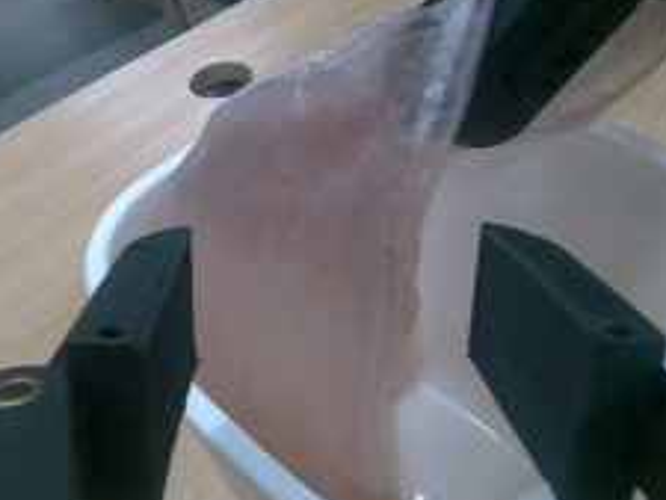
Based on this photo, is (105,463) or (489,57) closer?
(105,463)

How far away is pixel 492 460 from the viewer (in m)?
0.27

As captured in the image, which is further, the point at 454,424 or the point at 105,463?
the point at 454,424

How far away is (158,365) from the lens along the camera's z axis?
7.7 centimetres

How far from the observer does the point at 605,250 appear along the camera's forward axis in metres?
0.18

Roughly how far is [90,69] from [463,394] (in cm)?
164.2

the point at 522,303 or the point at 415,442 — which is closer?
the point at 522,303

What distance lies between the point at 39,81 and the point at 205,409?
1770 millimetres

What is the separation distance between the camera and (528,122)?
0.408 ft

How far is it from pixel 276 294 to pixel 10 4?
2258 millimetres

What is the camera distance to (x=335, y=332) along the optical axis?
5.37 inches

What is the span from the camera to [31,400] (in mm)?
64

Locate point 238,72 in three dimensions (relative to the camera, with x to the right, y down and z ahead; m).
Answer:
(-0.074, -0.138, 0.492)

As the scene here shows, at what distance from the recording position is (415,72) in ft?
0.38

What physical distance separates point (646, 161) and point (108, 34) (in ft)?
6.16

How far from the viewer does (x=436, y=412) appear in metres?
0.29

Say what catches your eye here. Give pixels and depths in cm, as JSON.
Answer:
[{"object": "white tub", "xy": [664, 202], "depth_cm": 16.1}]

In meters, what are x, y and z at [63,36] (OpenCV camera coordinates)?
(-0.793, -0.628, 1.800)
